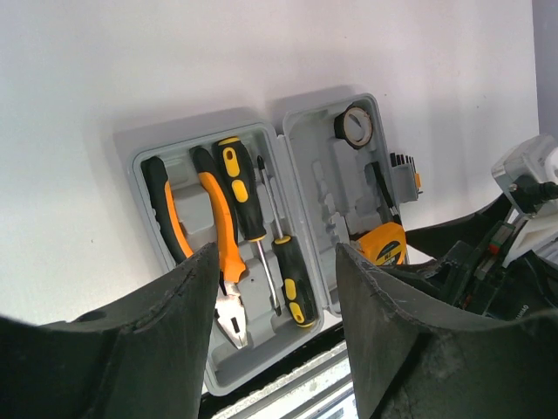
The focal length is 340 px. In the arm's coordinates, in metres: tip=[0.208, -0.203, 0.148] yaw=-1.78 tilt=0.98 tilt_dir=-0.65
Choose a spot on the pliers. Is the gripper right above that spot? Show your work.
Pliers: pixel (229, 309)
Spot straight below the gripper: (191, 232)
Error right in the image ≈ 0.030 m
Error up in the image ≈ -0.063 m
Image right, in the arm's axes = (cos(yaw), sin(yaw)) = (cos(-1.78), sin(-1.78)) = (-0.208, -0.978)
Image up, in the arm's axes = (-sin(yaw), cos(yaw)) = (0.978, -0.208)
Move = error right * image right + error up * image up = 0.030 * (-0.208, -0.978) + (-0.063) * (0.978, -0.208) = (-0.068, -0.016) m
New position = tip + move = (0.208, -0.203) + (-0.068, -0.016) = (0.140, -0.219) m
Distance to move = sqrt((-0.068)^2 + (-0.016)^2) = 0.070 m
Lined up (within 0.02 m)? 0.070 >= 0.02, so no
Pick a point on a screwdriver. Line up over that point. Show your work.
Screwdriver: pixel (297, 288)
Spot straight below the gripper: (191, 232)
Error right in the image ≈ 0.091 m
Error up in the image ≈ -0.054 m
Image right, in the arm's axes = (cos(yaw), sin(yaw)) = (cos(-1.78), sin(-1.78)) = (-0.208, -0.978)
Image up, in the arm's axes = (-sin(yaw), cos(yaw)) = (0.978, -0.208)
Move = error right * image right + error up * image up = 0.091 * (-0.208, -0.978) + (-0.054) * (0.978, -0.208) = (-0.072, -0.078) m
New position = tip + move = (0.208, -0.203) + (-0.072, -0.078) = (0.136, -0.281) m
Distance to move = sqrt((-0.072)^2 + (-0.078)^2) = 0.106 m
Already lined up (within 0.02 m)? 0.106 >= 0.02, so no
